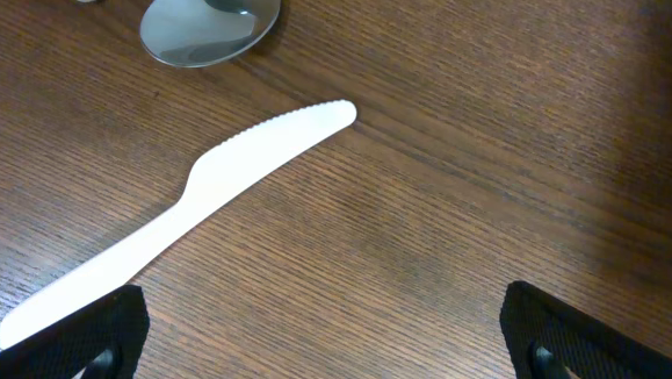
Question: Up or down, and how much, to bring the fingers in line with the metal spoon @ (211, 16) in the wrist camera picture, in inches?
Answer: up: 2.4

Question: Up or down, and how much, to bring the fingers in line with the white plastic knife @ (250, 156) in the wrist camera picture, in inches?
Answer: up: 0.3

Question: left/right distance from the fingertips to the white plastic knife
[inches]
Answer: left: 1.3

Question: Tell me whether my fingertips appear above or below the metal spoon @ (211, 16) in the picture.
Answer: below

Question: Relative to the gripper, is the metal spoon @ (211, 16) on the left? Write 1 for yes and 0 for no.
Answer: 1

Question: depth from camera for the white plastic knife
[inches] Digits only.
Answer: 6.3

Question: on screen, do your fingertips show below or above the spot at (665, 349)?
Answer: above

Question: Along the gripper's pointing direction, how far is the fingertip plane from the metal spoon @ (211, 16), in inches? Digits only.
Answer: 3.6

